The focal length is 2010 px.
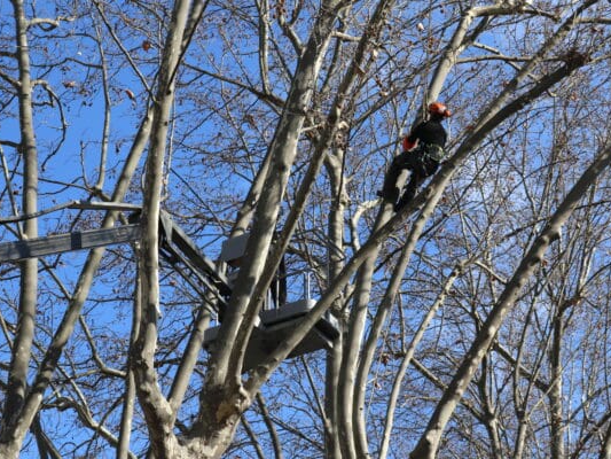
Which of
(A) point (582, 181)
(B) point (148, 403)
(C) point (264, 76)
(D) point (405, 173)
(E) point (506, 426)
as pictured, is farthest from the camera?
(E) point (506, 426)

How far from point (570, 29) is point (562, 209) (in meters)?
1.09

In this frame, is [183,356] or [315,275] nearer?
[183,356]

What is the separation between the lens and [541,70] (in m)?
15.1

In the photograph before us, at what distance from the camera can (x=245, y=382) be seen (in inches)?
420

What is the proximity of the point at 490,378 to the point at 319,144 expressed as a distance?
8004mm

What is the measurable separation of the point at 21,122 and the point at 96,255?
146 cm

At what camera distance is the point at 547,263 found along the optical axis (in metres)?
17.8

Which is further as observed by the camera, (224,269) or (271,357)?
(224,269)

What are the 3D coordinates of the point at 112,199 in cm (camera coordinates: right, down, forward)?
(-146, -23, 1532)

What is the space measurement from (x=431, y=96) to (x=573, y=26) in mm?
1974

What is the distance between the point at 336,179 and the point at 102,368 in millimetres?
2503

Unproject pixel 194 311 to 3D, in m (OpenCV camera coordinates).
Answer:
(-1.02, 0.75, 18.52)

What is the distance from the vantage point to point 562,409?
18.5 metres

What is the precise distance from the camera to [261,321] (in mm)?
12766

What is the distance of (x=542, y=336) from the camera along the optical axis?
1609 centimetres

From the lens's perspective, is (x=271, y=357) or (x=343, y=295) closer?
(x=271, y=357)

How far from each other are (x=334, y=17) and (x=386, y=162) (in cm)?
426

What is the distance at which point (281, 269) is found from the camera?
1582 cm

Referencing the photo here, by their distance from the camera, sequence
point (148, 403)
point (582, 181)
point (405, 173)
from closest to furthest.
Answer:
point (148, 403) → point (582, 181) → point (405, 173)

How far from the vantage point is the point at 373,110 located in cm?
1216

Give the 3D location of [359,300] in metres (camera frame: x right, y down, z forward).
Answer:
(0.35, 0.45, 12.91)

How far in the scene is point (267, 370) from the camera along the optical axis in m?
10.7
